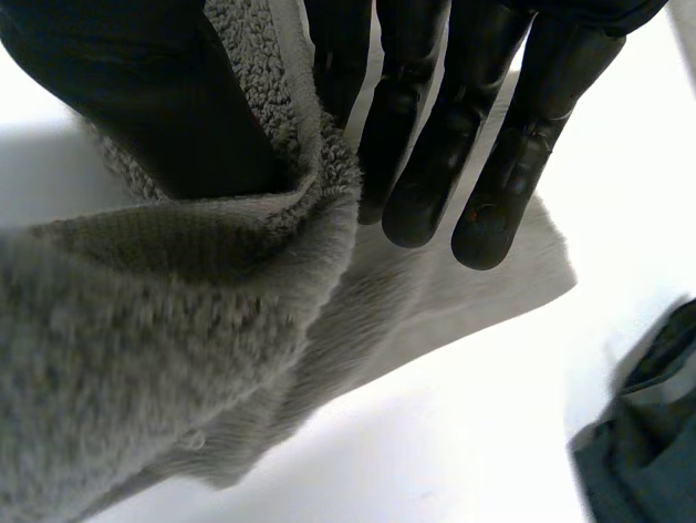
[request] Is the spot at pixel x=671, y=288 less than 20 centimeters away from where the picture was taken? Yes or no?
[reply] no
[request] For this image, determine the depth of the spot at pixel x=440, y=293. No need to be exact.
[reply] The spot at pixel x=440, y=293 sits about 23 centimeters away.
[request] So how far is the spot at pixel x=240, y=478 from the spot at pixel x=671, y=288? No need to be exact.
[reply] Around 40 centimeters.
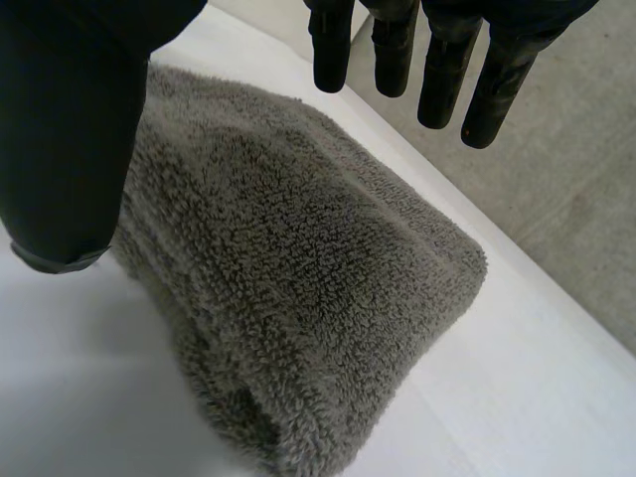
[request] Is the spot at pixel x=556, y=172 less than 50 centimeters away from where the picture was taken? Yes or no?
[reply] no
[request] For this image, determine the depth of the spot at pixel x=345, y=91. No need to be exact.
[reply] The spot at pixel x=345, y=91 sits about 83 centimeters away.
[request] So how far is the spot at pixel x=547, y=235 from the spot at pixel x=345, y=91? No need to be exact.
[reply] Around 48 centimeters.
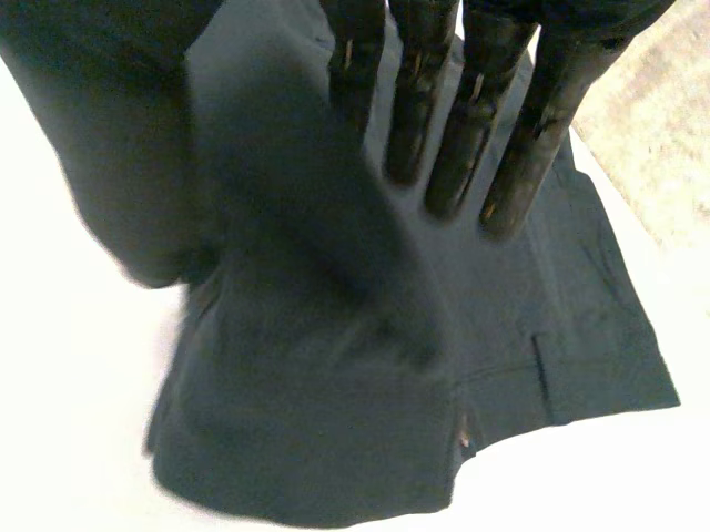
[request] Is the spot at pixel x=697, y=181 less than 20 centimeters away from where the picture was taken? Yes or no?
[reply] no
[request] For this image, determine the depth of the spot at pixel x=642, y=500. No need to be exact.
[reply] The spot at pixel x=642, y=500 sits about 29 centimeters away.
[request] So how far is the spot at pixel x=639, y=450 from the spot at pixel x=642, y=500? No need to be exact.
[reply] Around 4 centimeters.
